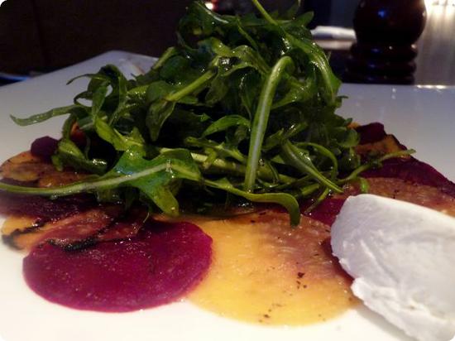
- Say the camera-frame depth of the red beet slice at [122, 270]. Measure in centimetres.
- Estimated at 24.0 centimetres.
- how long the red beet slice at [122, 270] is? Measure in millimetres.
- 53 millimetres, roughly.
